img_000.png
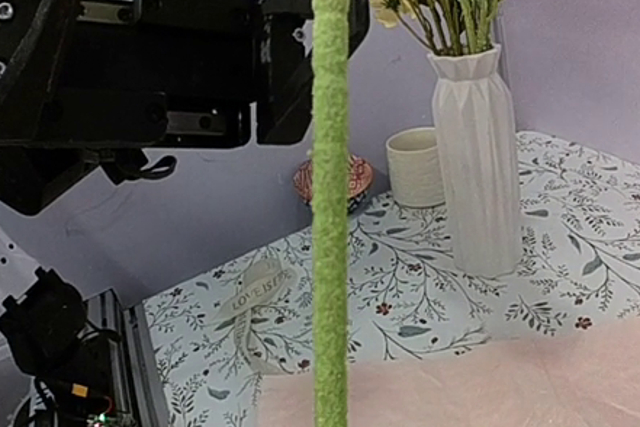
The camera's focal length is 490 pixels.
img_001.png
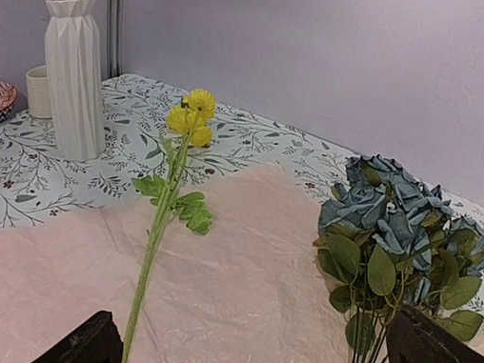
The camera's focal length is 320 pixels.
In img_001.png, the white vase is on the left.
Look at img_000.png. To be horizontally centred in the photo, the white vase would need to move left.
